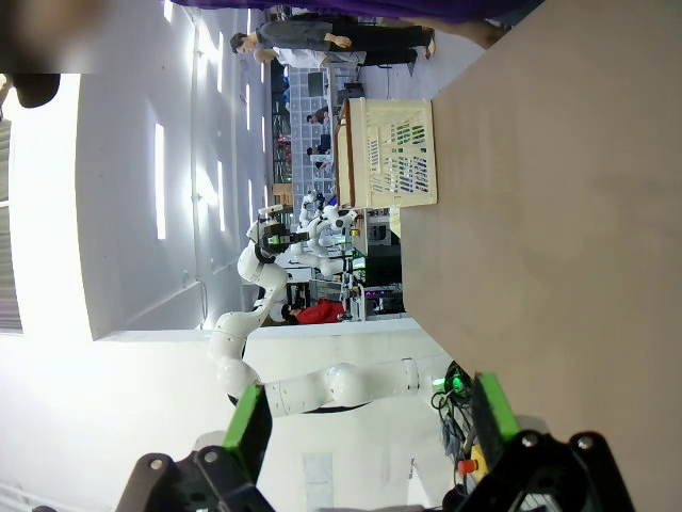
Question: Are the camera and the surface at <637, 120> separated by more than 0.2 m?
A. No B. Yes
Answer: B.

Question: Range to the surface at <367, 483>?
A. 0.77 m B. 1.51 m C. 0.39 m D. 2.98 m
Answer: B.

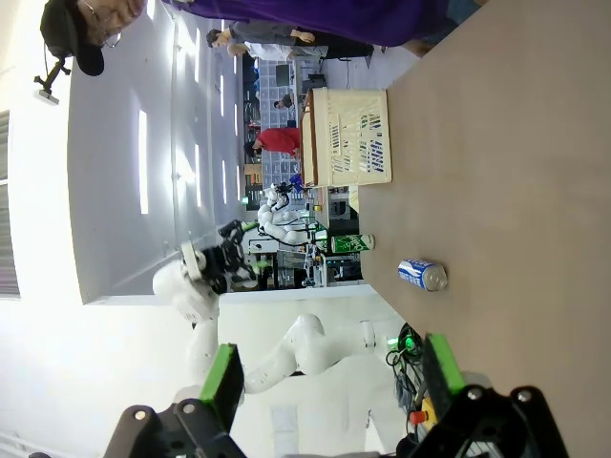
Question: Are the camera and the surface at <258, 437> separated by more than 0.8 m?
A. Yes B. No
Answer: A.

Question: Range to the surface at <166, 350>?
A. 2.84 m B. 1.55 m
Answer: B.

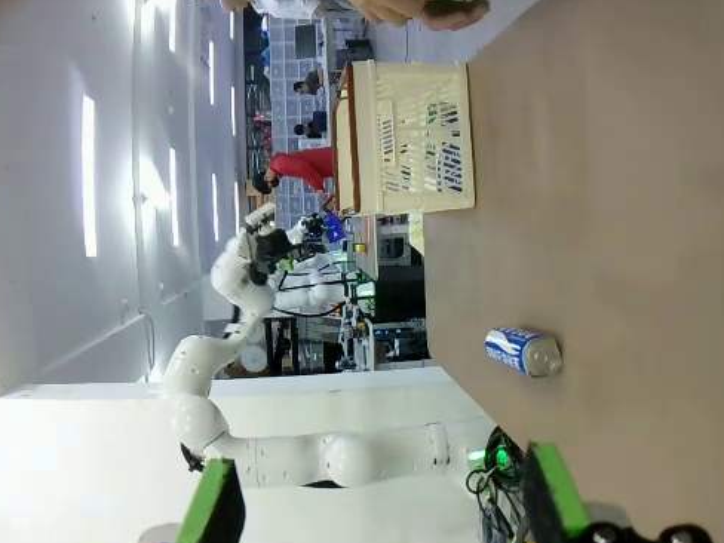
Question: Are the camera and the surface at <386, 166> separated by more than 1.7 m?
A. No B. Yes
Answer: A.

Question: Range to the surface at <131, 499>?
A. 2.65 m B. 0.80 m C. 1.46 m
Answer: C.

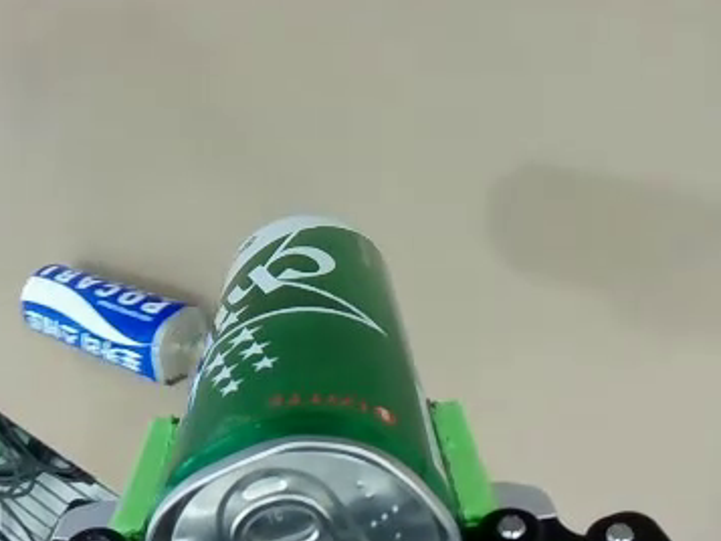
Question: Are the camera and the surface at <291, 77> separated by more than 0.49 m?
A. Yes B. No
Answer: B.

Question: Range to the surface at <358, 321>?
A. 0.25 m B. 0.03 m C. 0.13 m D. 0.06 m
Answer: C.

